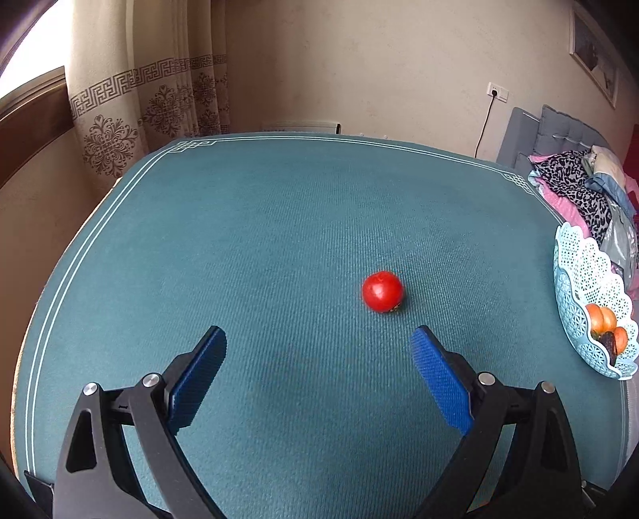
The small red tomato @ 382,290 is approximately 2.9 centimeters in width.
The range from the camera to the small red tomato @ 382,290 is 16.2 centimeters.
